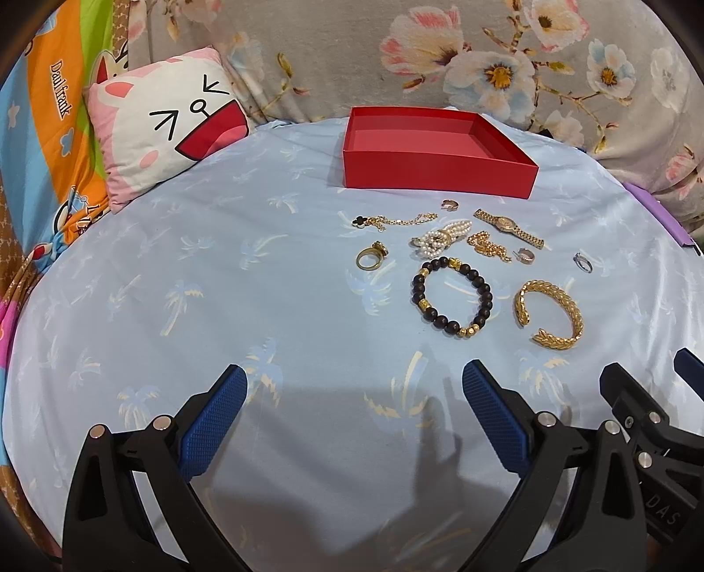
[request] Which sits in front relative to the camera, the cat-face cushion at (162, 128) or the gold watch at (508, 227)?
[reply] The gold watch.
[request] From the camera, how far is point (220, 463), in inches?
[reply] 4.1 inches.
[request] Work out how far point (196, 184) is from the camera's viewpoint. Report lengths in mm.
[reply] 366 millimetres.
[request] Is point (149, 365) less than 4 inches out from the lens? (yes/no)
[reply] No.
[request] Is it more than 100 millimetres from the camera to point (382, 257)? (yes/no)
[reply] Yes.
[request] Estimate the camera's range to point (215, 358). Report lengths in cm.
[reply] 15.0 centimetres.
